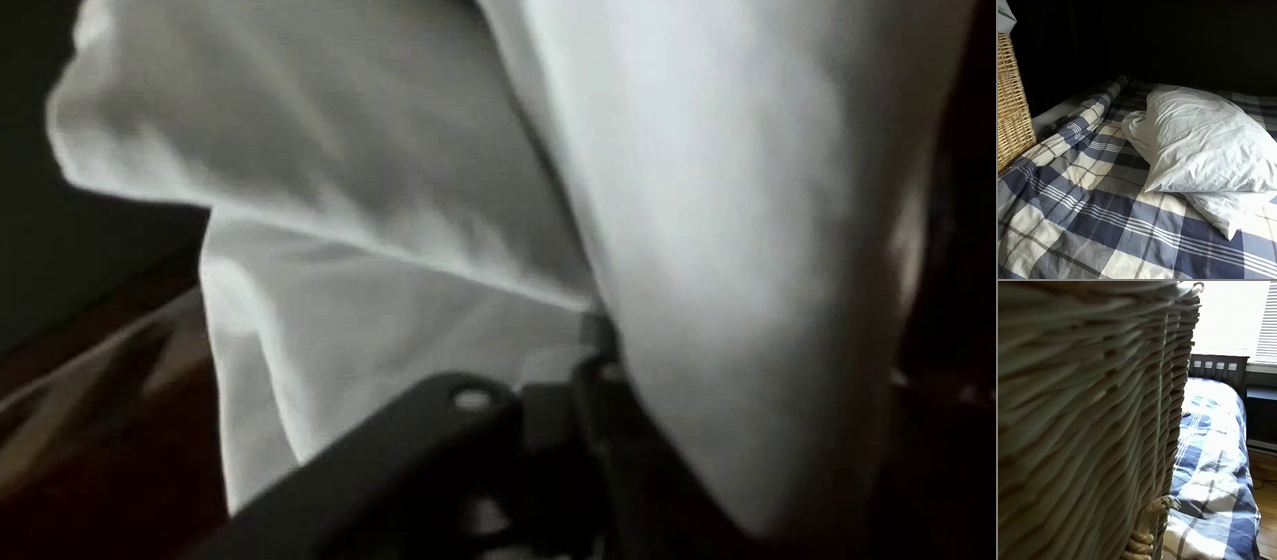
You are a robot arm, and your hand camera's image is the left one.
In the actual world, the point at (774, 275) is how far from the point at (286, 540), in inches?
2.2 inches
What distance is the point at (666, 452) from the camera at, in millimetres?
104 millimetres
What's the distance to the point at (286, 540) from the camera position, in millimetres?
97 millimetres
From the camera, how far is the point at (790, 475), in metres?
0.105 metres
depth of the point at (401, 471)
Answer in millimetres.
106 millimetres
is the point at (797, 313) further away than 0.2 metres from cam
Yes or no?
no
